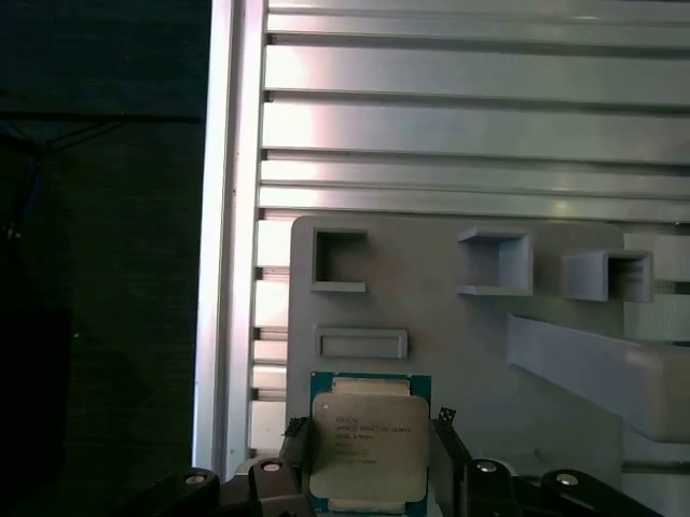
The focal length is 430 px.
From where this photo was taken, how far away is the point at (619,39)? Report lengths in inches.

Roughly 11.3 in from the viewpoint.

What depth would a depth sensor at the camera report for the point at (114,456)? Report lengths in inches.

It's 43.6 in away.

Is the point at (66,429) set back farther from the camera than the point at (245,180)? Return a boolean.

True

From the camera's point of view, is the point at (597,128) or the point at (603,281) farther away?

The point at (597,128) lies farther out.

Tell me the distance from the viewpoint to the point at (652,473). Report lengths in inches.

I'd say 11.0 in.

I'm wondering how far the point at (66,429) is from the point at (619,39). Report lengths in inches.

Approximately 53.7 in.

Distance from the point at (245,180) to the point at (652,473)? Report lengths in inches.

Roughly 13.1 in in a straight line.

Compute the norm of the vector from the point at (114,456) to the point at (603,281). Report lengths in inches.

~49.1 in

